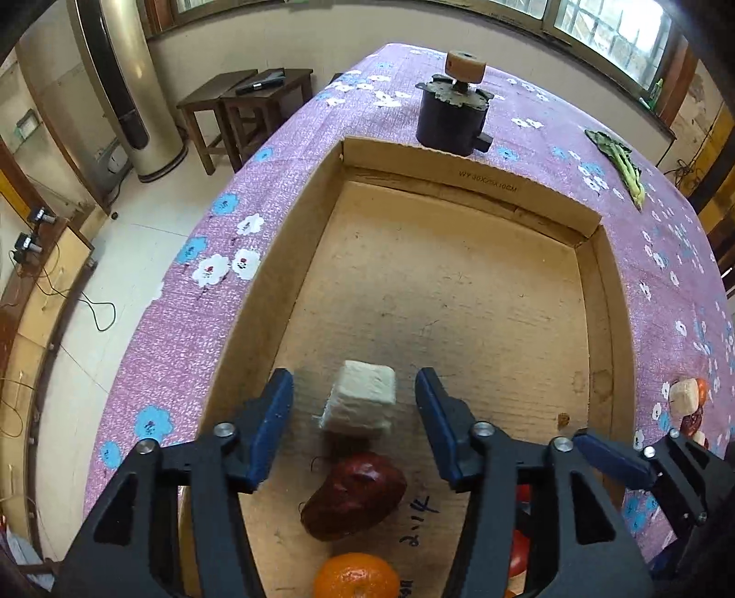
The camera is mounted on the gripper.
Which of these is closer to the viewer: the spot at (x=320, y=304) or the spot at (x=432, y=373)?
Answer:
The spot at (x=432, y=373).
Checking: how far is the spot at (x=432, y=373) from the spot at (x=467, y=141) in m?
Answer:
0.201 metres.
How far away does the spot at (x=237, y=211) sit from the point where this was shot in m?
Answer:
0.171 metres.
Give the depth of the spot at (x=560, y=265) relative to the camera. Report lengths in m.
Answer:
0.167 metres.
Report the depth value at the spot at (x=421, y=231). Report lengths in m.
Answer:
0.172 metres.
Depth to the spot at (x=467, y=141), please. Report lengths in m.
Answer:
0.201 metres.
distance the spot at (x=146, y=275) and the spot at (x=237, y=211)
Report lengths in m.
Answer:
1.214 metres.
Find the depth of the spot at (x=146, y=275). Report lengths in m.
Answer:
1.027 metres.
